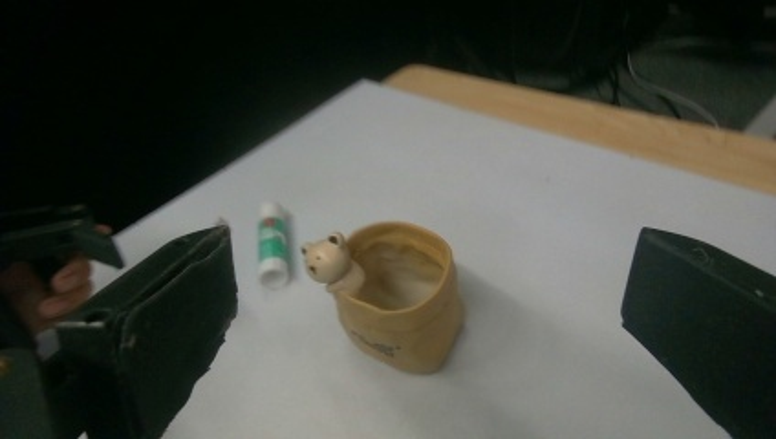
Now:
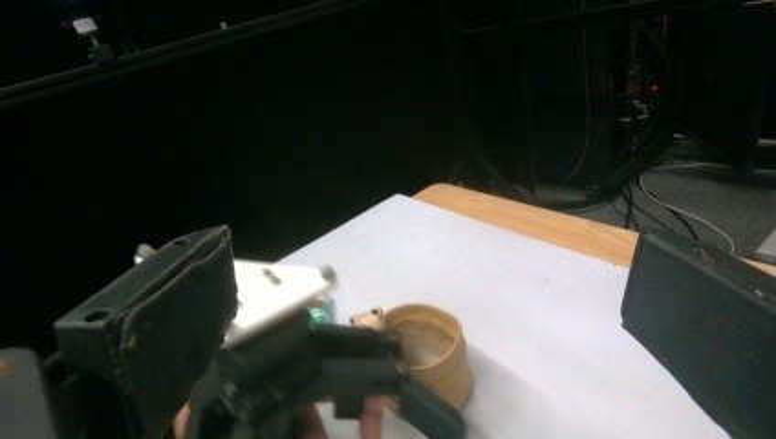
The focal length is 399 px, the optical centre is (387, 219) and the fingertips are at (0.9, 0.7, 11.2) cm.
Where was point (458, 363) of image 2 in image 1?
[447, 298]
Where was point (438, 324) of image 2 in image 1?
[420, 247]
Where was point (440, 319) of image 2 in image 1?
[422, 240]
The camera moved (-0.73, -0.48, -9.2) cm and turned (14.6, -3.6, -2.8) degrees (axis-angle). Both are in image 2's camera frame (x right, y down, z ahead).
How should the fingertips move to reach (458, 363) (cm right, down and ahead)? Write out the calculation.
In image 1: (447, 298)
Lens distortion: small
Corrected for the turn = (447, 298) rotated by (-14.6, 3.6, 2.8) degrees = (473, 418)
Shift in y = 418 - 363 = 55 px
Pixels from centre = 418 - 219 = 199 px
Depth = (focal length * move down - pixels from centre * move ahead) / shift = (399 * (-0.48) - 199 * (-9.2)) / 55 = (-191.52 - (-1830.8)) / 55 = 1639.28 / 55 = 29.8 cm
Right of the camera = (x - centre x) * depth / focal length = (458 - 387) * 29.8 / 399 = 5.3 cm
Down from the camera = (y - centre y) * depth / focal length = (363 - 219) * 29.8 / 399 = 10.8 cm
From the fingertips = (right, down, depth) - fingertips = (5.3, 10.8, 29.8) - (0.9, 0.7, 11.2) = (4.4, 10.1, 18.6) cm
If I closed now, would that point be between the fingertips? no
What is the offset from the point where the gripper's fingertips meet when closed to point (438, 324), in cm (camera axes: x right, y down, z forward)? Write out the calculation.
In image 1: (420, 247)
Lens distortion: small
Corrected for the turn = (420, 247) rotated by (-14.6, 3.6, 2.8) degrees = (444, 356)
Shift in y = 356 - 324 = 32 px
Pixels from centre = 356 - 219 = 137 px
Depth = (focal length * move down - pixels from centre * move ahead) / shift = (399 * (-0.48) - 137 * (-9.2)) / 32 = (-191.52 - (-1260.4)) / 32 = 1068.88 / 32 = 33.4 cm
Right of the camera = (x - centre x) * depth / focal length = (438 - 387) * 33.4 / 399 = 4.3 cm
Down from the camera = (y - centre y) * depth / focal length = (324 - 219) * 33.4 / 399 = 8.8 cm
From the fingertips = (right, down, depth) - fingertips = (4.3, 8.8, 33.4) - (0.9, 0.7, 11.2) = (3.4, 8.1, 22.2) cm
If I closed now, would that point be between the fingertips? no
